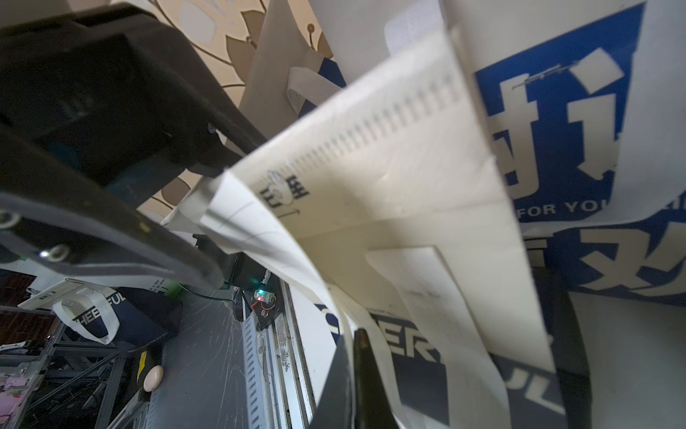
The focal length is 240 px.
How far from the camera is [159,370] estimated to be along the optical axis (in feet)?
2.033

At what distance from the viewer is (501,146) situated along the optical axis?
0.490 ft

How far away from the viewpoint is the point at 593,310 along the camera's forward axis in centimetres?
19.0

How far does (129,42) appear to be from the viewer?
0.353ft

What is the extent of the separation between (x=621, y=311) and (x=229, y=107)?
0.978ft

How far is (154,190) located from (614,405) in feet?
1.090

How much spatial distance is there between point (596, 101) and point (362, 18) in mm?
120

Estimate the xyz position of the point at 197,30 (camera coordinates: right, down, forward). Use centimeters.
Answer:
(-31.7, -34.9, 49.9)

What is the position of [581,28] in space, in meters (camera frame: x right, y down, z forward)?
(0.096, -0.070, 0.099)

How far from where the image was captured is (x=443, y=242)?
0.202ft

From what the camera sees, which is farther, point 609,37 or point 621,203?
point 621,203

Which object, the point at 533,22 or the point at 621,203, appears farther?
the point at 621,203

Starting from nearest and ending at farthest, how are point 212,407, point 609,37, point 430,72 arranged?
1. point 430,72
2. point 609,37
3. point 212,407

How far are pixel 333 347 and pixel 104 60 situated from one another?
0.341 m

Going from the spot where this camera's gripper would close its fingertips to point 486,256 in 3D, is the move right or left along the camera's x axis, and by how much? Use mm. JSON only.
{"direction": "right", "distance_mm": 33}

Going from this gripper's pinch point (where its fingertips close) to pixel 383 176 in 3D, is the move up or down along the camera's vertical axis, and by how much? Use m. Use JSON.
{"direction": "up", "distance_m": 0.058}

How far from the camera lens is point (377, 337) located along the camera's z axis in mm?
127

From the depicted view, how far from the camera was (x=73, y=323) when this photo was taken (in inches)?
21.20

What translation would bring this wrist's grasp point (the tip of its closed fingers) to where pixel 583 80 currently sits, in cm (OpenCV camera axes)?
(10.4, -10.4, 1.1)

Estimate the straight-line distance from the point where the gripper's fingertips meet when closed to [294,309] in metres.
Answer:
0.355

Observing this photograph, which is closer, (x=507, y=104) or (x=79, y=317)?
(x=507, y=104)

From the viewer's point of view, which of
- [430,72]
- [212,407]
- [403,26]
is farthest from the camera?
[212,407]

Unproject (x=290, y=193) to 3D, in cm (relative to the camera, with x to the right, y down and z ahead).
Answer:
(-1.7, -0.4, 7.0)

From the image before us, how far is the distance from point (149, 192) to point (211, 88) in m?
0.071

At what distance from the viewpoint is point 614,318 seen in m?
0.182

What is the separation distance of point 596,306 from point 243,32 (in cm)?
70.5

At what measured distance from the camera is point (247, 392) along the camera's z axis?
40.3cm
